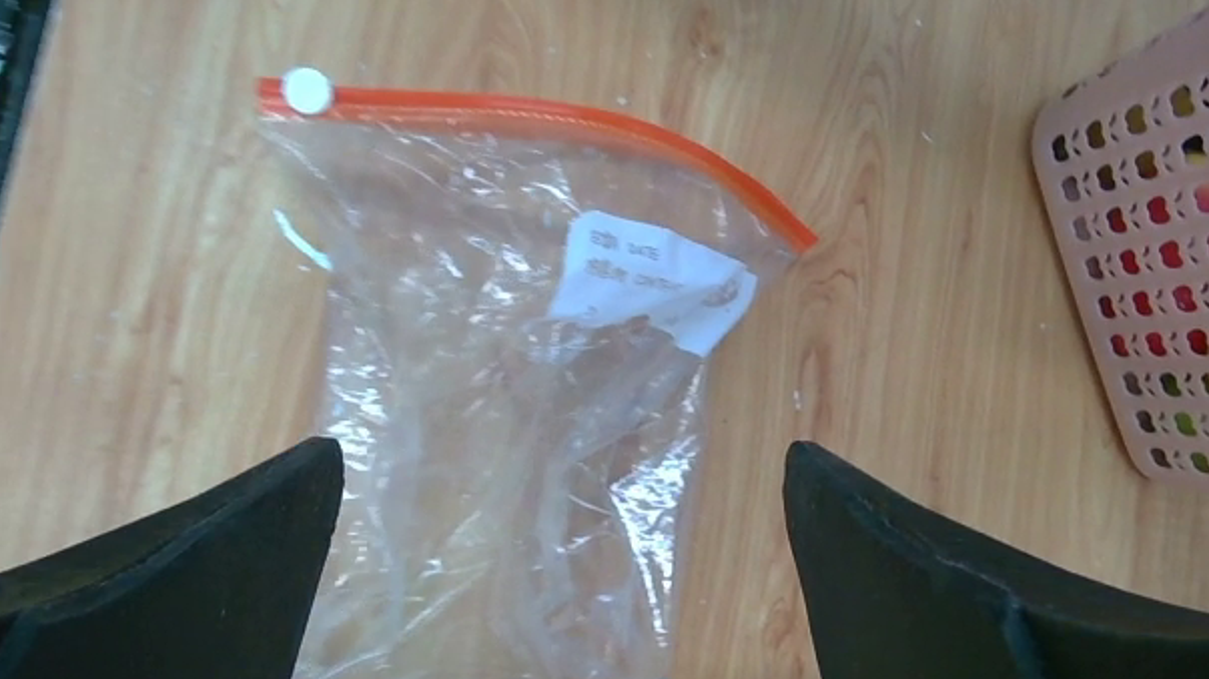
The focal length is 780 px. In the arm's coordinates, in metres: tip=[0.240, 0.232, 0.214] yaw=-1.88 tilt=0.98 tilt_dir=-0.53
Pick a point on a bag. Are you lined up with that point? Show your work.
Bag: pixel (504, 383)
Going straight down, the gripper lands at: (436, 437)
Offset right in the picture ≈ 0.030 m
Offset up in the picture ≈ 0.024 m
Picture right, in the arm's axes = (cos(yaw), sin(yaw)) = (cos(-1.88), sin(-1.88)) = (-0.304, -0.953)
Picture up, in the arm's axes = (-sin(yaw), cos(yaw)) = (0.953, -0.304)
Move = offset right · picture right + offset up · picture up = 0.030 · (-0.304, -0.953) + 0.024 · (0.953, -0.304) = (0.014, -0.036) m
New position = tip + move = (0.240, 0.232) + (0.014, -0.036) = (0.254, 0.196) m
Length of the move = √(0.014² + (-0.036)²) = 0.039 m
Lined up (within 0.02 m)? 0.039 ≥ 0.02, so no
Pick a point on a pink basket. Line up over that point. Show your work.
Pink basket: pixel (1135, 153)
Going straight down, the gripper lands at: (436, 437)
Offset right in the picture ≈ 0.321 m
Offset up in the picture ≈ 0.137 m
Picture right, in the arm's axes = (cos(yaw), sin(yaw)) = (cos(-1.88), sin(-1.88)) = (-0.304, -0.953)
Picture up, in the arm's axes = (-sin(yaw), cos(yaw)) = (0.953, -0.304)
Move = offset right · picture right + offset up · picture up = 0.321 · (-0.304, -0.953) + 0.137 · (0.953, -0.304) = (0.033, -0.348) m
New position = tip + move = (0.240, 0.232) + (0.033, -0.348) = (0.273, -0.116) m
Length of the move = √(0.033² + (-0.348)²) = 0.350 m
Already lined up (within 0.02 m)? 0.350 ≥ 0.02, so no
